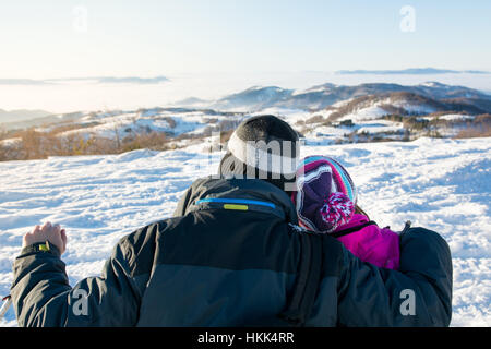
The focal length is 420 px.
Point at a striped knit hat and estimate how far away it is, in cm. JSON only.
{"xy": [263, 152], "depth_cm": 121.0}
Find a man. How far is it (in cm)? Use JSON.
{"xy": [237, 260], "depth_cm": 100.1}
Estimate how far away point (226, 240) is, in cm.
101.1
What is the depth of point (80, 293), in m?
1.06
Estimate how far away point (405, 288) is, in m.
1.09
